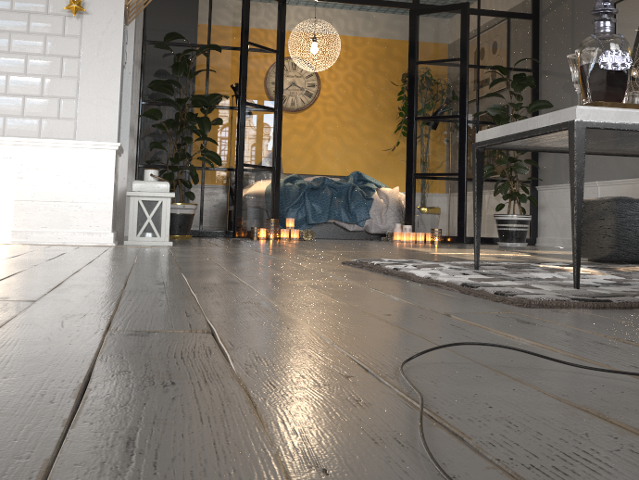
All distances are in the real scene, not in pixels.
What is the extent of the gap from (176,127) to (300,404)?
6.32 meters

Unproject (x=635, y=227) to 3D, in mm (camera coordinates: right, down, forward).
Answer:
(1618, -64, 4170)

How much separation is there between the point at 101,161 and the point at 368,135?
6.28 meters

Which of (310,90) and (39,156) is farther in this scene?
(310,90)

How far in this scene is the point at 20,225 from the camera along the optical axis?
15.3ft

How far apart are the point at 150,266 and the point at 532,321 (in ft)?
5.60

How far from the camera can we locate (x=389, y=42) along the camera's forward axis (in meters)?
10.7

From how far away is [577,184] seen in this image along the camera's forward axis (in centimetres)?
218

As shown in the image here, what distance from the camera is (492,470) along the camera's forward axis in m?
0.61

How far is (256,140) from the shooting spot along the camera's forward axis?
743 cm

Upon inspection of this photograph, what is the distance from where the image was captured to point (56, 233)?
4.70m

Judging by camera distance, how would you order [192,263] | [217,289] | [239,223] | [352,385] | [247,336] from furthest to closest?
[239,223] > [192,263] > [217,289] > [247,336] > [352,385]

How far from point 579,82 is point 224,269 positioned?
137cm

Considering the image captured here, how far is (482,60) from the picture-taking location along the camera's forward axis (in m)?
8.14

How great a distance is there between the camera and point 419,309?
1748mm

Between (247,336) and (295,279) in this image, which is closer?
(247,336)

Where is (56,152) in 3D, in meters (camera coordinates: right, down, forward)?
(-1.50, -0.50, 4.69)

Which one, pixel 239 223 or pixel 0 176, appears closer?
pixel 0 176

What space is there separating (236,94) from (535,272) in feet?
17.6

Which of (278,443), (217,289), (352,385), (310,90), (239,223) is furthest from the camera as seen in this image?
(310,90)

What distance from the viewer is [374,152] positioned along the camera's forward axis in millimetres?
10680

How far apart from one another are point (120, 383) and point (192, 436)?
236 mm

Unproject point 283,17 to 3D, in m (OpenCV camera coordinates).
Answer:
(-0.34, -2.13, 7.69)
